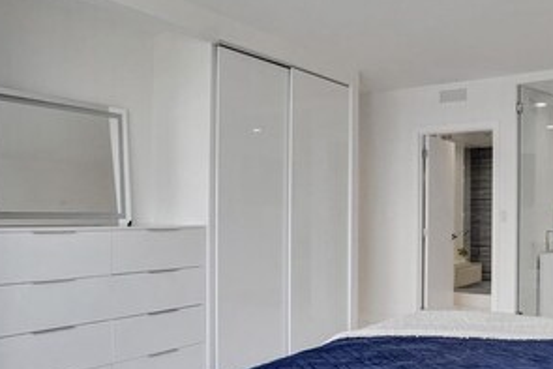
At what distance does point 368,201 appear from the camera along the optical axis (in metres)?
6.55

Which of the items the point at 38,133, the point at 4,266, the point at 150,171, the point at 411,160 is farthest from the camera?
the point at 411,160

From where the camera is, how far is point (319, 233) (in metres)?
5.00

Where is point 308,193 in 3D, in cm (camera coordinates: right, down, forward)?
(28, 8, 487)

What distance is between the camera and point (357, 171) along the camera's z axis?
5.49 metres

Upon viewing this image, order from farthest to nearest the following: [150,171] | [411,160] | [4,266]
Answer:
1. [411,160]
2. [150,171]
3. [4,266]

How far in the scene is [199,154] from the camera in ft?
13.4

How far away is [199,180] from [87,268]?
103 cm

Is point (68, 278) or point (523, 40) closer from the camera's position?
point (68, 278)

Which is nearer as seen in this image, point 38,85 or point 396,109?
point 38,85

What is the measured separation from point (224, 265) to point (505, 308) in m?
3.00

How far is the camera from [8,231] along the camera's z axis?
120 inches

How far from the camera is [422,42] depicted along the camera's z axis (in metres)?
4.57

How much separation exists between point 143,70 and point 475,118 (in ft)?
10.8

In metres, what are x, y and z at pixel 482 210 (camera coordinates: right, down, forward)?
(3.35, 0.43, 9.19)

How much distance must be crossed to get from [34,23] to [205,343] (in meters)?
2.40

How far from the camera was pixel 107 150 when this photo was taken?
13.5ft

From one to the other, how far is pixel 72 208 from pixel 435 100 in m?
3.90

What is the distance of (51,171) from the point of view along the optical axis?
377 cm

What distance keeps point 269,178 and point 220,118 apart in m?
0.66

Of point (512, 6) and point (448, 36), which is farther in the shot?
point (448, 36)

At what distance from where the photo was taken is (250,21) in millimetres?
4187

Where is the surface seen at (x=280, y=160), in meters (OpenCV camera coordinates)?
(0.04, -0.19, 4.61)
